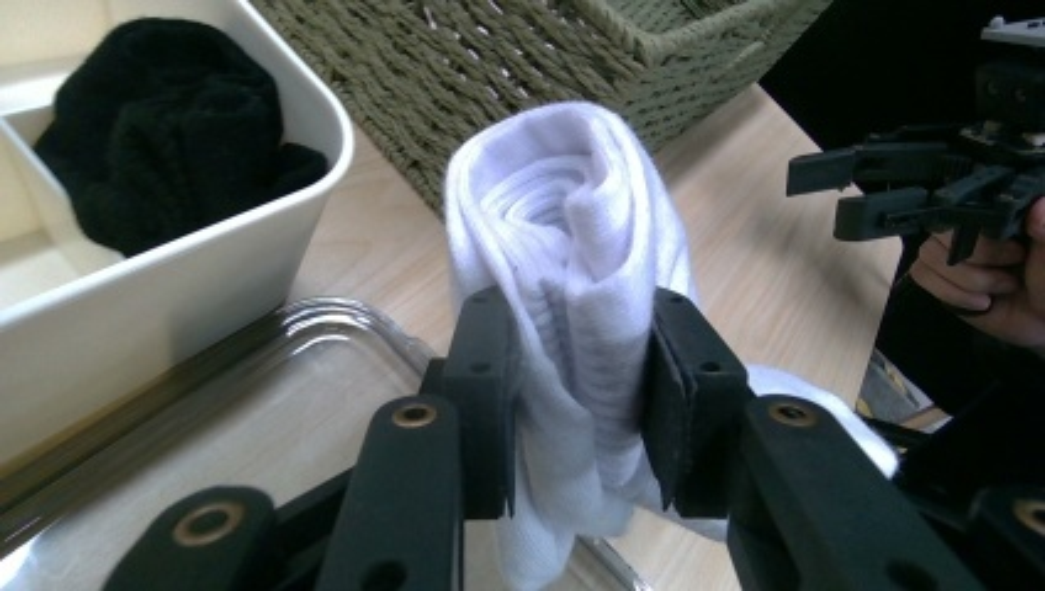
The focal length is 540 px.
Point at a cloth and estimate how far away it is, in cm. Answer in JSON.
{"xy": [163, 153], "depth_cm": 12.4}
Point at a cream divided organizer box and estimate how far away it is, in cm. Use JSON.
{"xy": [109, 316], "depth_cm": 10.9}
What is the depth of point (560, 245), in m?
0.096
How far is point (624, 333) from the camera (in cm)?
8.2
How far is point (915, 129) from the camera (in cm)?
31.3
